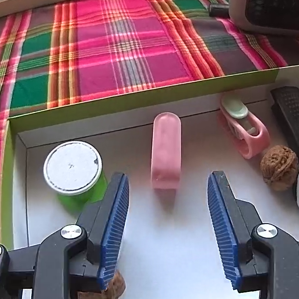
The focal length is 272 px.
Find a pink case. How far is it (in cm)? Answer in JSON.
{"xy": [166, 150], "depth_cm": 16.1}
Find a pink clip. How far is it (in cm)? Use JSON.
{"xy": [244, 125], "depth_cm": 18.2}
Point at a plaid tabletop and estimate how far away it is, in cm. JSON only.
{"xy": [96, 48], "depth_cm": 26.6}
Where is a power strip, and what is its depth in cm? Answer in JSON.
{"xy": [21, 0], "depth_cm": 32.0}
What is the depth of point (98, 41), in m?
0.272
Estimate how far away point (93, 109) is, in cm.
17.5
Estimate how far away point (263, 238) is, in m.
0.073
